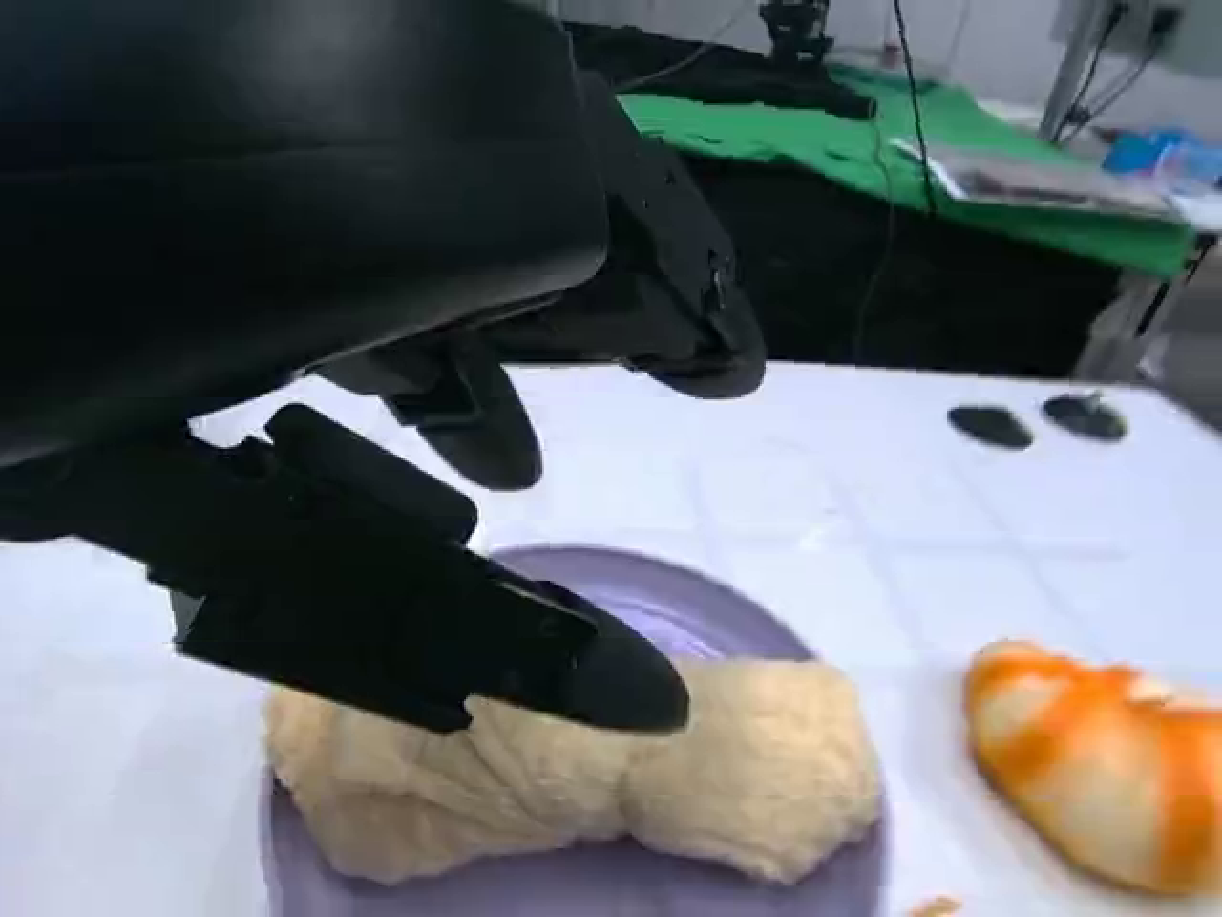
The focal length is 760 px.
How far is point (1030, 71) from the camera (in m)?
1.761
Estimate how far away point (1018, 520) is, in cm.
43.5
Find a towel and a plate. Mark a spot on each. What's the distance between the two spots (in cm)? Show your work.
Towel: at (573, 776), depth: about 20.7 cm
Plate: at (745, 619), depth: about 30.6 cm
Offset in the image plane: about 6.8 cm
Depth offset = 30.6 - 20.7 = 9.9 cm
Distance = sqrt(offset in the image plane^2 + depth offset^2) = sqrt(6.8^2 + 9.9^2) = 12.0 cm
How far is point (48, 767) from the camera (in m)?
0.249
